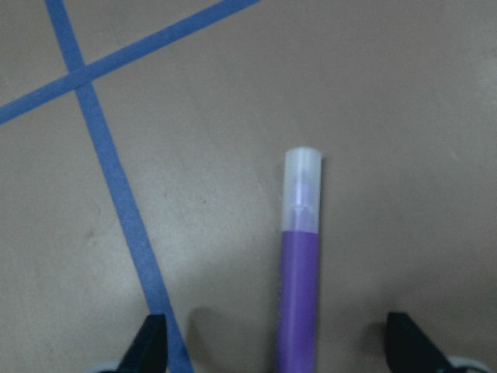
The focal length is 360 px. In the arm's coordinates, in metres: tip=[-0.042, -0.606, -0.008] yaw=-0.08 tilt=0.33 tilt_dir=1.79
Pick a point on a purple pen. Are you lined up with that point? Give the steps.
Purple pen: pixel (296, 342)
Where the gripper would land: (278, 317)
Offset right in the picture ≈ 0.007 m
Offset up in the picture ≈ -0.007 m
Picture right, in the arm's axes = (cos(yaw), sin(yaw)) = (cos(-0.08), sin(-0.08)) = (0.997, -0.080)
Picture up, in the arm's axes = (-sin(yaw), cos(yaw)) = (0.080, 0.997)
Move = offset right × picture right + offset up × picture up = 0.007 × (0.997, -0.080) + (-0.007) × (0.080, 0.997) = (0.006, -0.008) m
Target = tip + move = (-0.042, -0.606) + (0.006, -0.008) = (-0.036, -0.614) m
Distance to move = √(0.006² + (-0.008)²) = 0.010 m
Lined up (within 0.02 m)? 0.010 < 0.02, so yes
